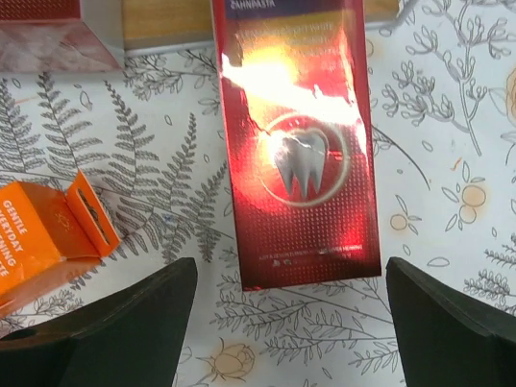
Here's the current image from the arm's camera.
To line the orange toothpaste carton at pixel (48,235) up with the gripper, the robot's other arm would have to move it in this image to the right.
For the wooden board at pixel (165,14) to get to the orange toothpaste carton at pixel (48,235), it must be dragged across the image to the left.
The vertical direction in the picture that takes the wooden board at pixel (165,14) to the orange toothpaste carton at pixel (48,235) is down.
